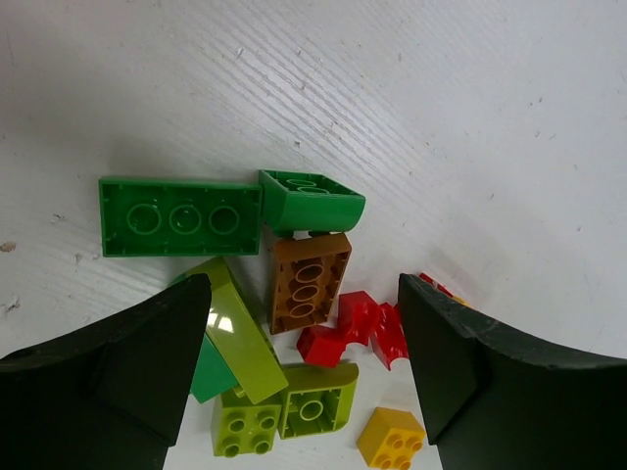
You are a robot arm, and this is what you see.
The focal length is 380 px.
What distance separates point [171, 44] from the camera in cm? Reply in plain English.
Measured from the camera, point [171, 44] is 14.8 centimeters away.
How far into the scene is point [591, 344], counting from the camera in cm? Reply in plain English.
The z-distance from the camera to point [591, 344] is 31.3 centimeters.
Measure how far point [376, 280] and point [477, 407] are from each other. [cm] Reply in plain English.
Going straight from point [376, 280] to point [477, 407] covers 14.1 centimeters.
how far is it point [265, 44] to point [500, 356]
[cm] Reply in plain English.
distance from point [265, 44] to point [500, 356] is roughly 14.7 centimeters
